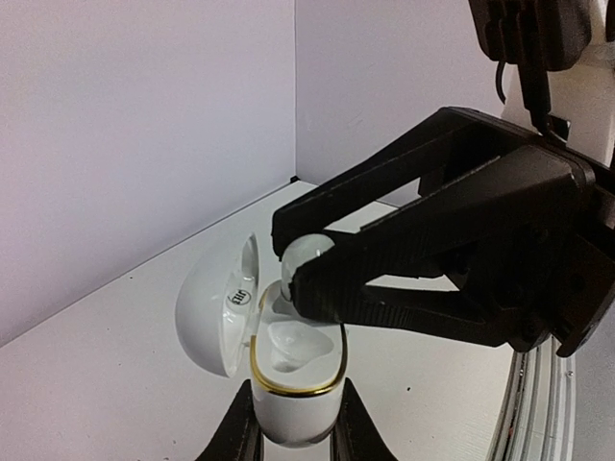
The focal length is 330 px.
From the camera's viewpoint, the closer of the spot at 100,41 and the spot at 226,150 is the spot at 100,41.
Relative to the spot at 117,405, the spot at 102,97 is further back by 0.135 m.
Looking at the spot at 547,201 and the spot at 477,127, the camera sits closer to the spot at 547,201.
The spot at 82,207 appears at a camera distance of 0.523 m.
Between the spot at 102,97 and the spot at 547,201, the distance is 0.637 m.
